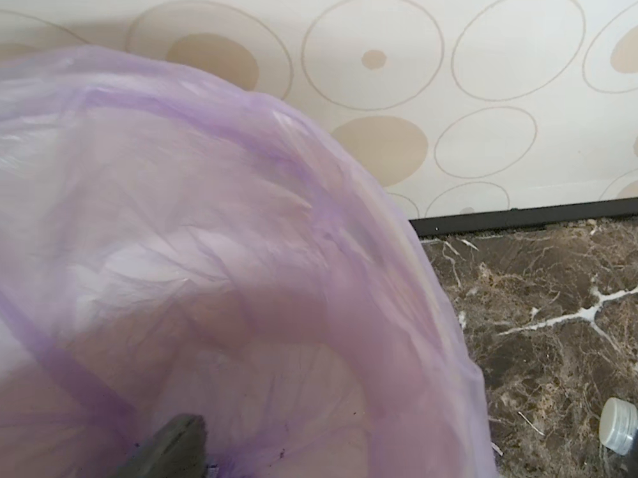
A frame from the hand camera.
Based on this photo, what's the distance between the spot at (413, 293) and the spot at (549, 388)?
(a) 33.5 cm
(b) 73.6 cm
(c) 161.6 cm
Answer: (a)
What's farther from the viewpoint: the spot at (110, 319) or the spot at (568, 187)?
(a) the spot at (568, 187)
(b) the spot at (110, 319)
Answer: (a)
Distance, the spot at (110, 319) to the spot at (568, 187)?
(a) 45.9 cm
(b) 31.0 cm
Answer: (a)
Which is the closer of the two, the spot at (564, 335) or the spot at (331, 67)?
(a) the spot at (331, 67)
(b) the spot at (564, 335)
Answer: (a)
How much distance lies between the spot at (564, 335) and the spot at (22, 196), point to point?
(a) 76.2 cm
(b) 43.3 cm
Answer: (b)
